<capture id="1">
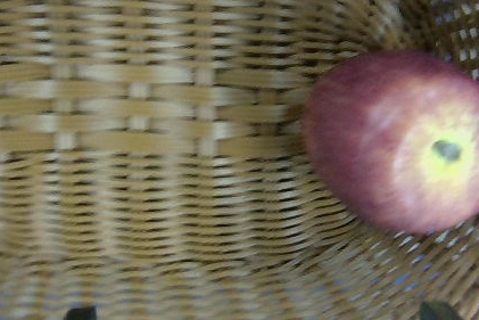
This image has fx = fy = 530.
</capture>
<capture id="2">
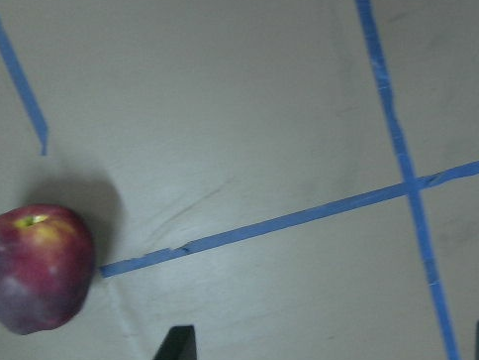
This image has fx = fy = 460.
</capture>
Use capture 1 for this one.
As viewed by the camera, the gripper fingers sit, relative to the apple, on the left.
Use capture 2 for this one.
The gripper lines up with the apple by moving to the left.
